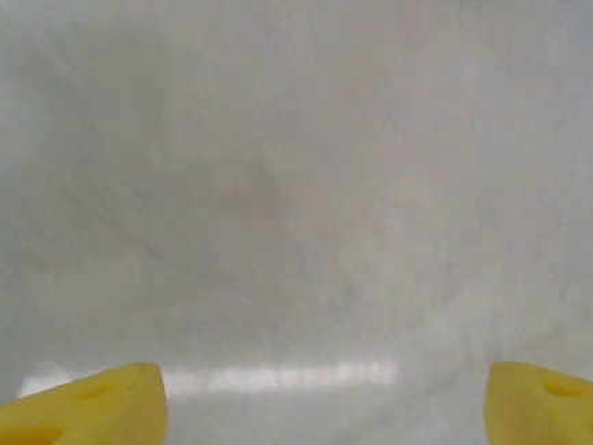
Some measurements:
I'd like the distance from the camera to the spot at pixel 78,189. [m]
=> 0.123
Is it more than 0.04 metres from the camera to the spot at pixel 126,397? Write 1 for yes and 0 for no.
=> 1
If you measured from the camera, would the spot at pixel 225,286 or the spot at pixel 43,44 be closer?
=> spot at pixel 43,44
